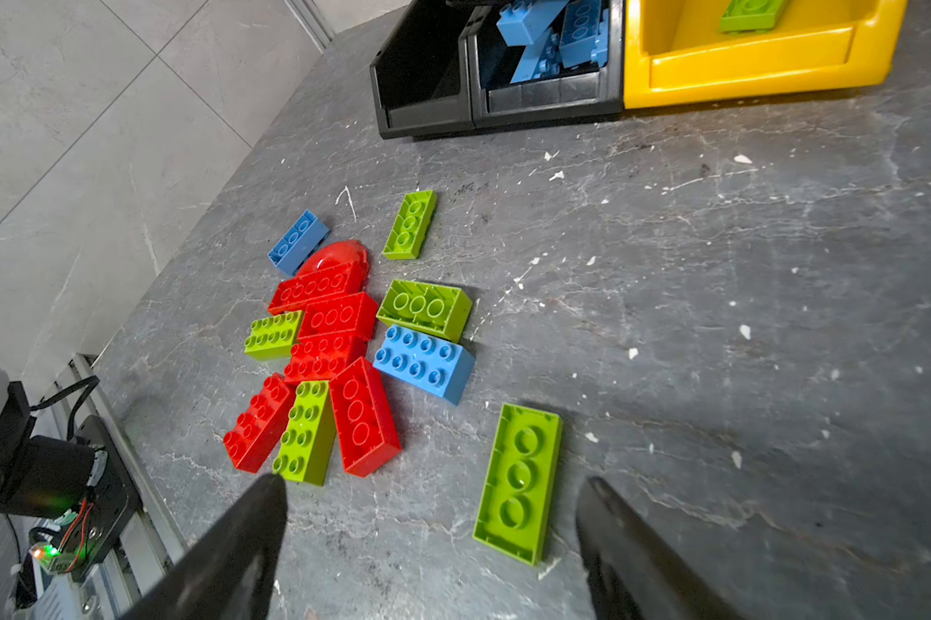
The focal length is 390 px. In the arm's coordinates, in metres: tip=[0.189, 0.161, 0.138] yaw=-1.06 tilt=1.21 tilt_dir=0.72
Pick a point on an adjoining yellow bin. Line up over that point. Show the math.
Adjoining yellow bin: pixel (830, 43)
Spot straight below the gripper: (565, 548)
Offset right in the image ≈ 0.188 m
Offset up in the image ≈ 0.187 m
Image right, in the arm's axes = (cos(yaw), sin(yaw)) = (cos(-1.06), sin(-1.06)) = (0.489, -0.872)
Image up, in the arm's axes = (-sin(yaw), cos(yaw)) = (0.872, 0.489)
Move = offset right * image right + offset up * image up = 0.188 * (0.489, -0.872) + 0.187 * (0.872, 0.489) = (0.255, -0.072) m
Target = tip + move = (0.189, 0.161) + (0.255, -0.072) = (0.444, 0.089) m
Distance to move = sqrt(0.255^2 + (-0.072)^2) = 0.265 m
Lined up to begin with (within 0.02 m)? 0.265 >= 0.02, so no
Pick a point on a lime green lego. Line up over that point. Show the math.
Lime green lego: pixel (513, 515)
Spot straight below the gripper: (565, 548)
Offset right in the image ≈ -0.020 m
Offset up in the image ≈ 0.013 m
Image right, in the arm's axes = (cos(yaw), sin(yaw)) = (cos(-1.06), sin(-1.06)) = (0.489, -0.872)
Image up, in the arm's axes = (-sin(yaw), cos(yaw)) = (0.872, 0.489)
Move = offset right * image right + offset up * image up = -0.020 * (0.489, -0.872) + 0.013 * (0.872, 0.489) = (0.002, 0.024) m
Target = tip + move = (0.189, 0.161) + (0.002, 0.024) = (0.191, 0.185) m
Distance to move = sqrt(0.002^2 + 0.024^2) = 0.024 m
Lined up to begin with (within 0.02 m)? 0.024 >= 0.02, so no
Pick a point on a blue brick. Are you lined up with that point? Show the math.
Blue brick: pixel (427, 361)
Spot straight below the gripper: (565, 548)
Offset right in the image ≈ -0.063 m
Offset up in the image ≈ 0.097 m
Image right, in the arm's axes = (cos(yaw), sin(yaw)) = (cos(-1.06), sin(-1.06)) = (0.489, -0.872)
Image up, in the arm's axes = (-sin(yaw), cos(yaw)) = (0.872, 0.489)
Move = offset right * image right + offset up * image up = -0.063 * (0.489, -0.872) + 0.097 * (0.872, 0.489) = (0.054, 0.102) m
Target = tip + move = (0.189, 0.161) + (0.054, 0.102) = (0.243, 0.263) m
Distance to move = sqrt(0.054^2 + 0.102^2) = 0.115 m
Lined up (within 0.02 m)? 0.115 >= 0.02, so no
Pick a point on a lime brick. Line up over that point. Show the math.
Lime brick: pixel (309, 435)
Spot straight below the gripper: (565, 548)
Offset right in the image ≈ -0.155 m
Offset up in the image ≈ 0.069 m
Image right, in the arm's axes = (cos(yaw), sin(yaw)) = (cos(-1.06), sin(-1.06)) = (0.489, -0.872)
Image up, in the arm's axes = (-sin(yaw), cos(yaw)) = (0.872, 0.489)
Move = offset right * image right + offset up * image up = -0.155 * (0.489, -0.872) + 0.069 * (0.872, 0.489) = (-0.016, 0.169) m
Target = tip + move = (0.189, 0.161) + (-0.016, 0.169) = (0.173, 0.330) m
Distance to move = sqrt((-0.016)^2 + 0.169^2) = 0.170 m
Lined up to begin with (within 0.02 m)? 0.170 >= 0.02, so no
